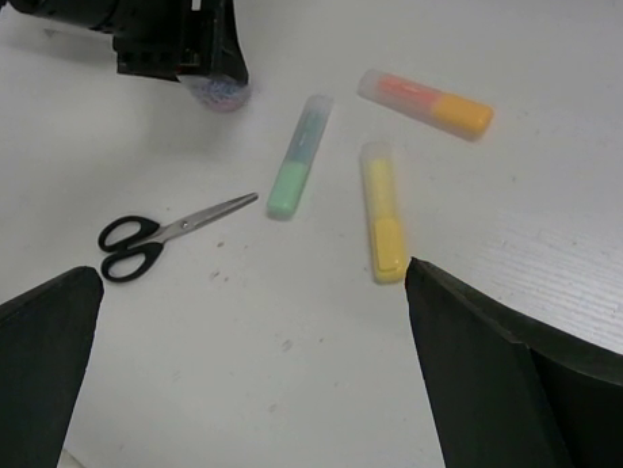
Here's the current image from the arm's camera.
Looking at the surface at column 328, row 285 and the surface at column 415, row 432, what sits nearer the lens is the surface at column 415, row 432.
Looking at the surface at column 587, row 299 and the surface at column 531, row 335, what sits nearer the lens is the surface at column 531, row 335.
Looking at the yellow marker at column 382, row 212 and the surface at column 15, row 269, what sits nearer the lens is the yellow marker at column 382, row 212.
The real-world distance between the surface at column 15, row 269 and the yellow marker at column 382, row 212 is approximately 367 mm.
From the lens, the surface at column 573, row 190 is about 396 mm away.
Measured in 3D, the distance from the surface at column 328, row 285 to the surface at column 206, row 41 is 206 mm.
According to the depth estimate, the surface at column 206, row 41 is 387 mm from the camera.
